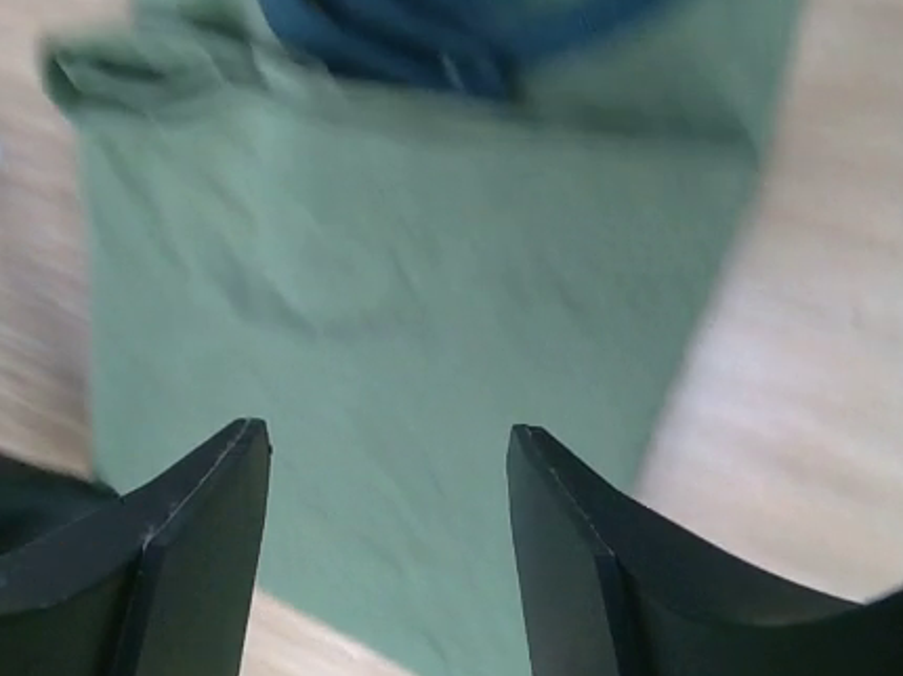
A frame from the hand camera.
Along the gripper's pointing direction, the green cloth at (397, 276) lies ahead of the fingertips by 110 mm.
